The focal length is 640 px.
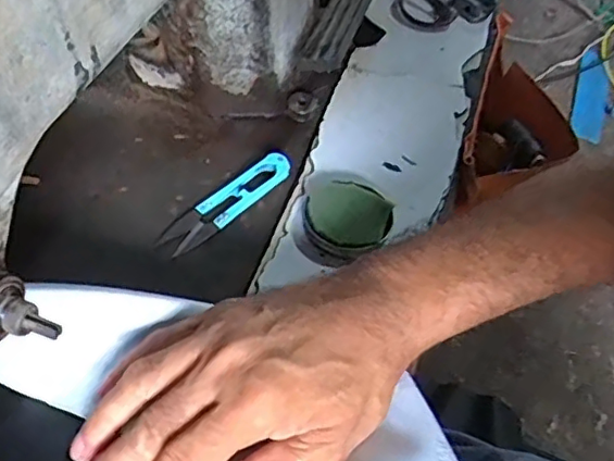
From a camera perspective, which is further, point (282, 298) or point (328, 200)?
point (328, 200)

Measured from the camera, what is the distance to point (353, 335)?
11.64 inches

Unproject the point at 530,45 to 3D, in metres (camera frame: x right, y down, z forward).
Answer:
(0.624, -0.514, 1.842)

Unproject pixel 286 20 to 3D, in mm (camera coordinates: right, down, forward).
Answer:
(-14, -135, 425)

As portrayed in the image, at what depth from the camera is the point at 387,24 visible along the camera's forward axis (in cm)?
53.0

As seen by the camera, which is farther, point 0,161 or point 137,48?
point 137,48

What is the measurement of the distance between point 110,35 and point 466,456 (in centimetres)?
42.4

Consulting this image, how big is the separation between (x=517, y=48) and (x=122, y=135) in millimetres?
1632

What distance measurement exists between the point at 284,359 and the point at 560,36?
1.840m

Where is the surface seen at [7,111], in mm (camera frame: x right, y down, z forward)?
(-89, -35, 192)

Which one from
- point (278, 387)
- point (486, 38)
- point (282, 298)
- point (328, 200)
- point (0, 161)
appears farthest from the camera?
point (486, 38)

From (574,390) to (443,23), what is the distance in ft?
2.868

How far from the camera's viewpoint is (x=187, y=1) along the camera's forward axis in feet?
1.249

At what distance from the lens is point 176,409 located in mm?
276

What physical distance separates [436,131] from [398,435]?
239mm

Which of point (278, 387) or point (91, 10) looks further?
point (278, 387)

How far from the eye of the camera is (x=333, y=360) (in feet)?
0.935

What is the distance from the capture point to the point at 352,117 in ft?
1.507

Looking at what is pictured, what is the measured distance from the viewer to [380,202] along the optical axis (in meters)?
0.399

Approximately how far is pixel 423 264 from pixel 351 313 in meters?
0.046

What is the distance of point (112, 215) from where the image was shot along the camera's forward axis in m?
0.399

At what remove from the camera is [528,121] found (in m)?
0.572

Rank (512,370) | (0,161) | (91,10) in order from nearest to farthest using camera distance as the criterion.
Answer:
1. (0,161)
2. (91,10)
3. (512,370)
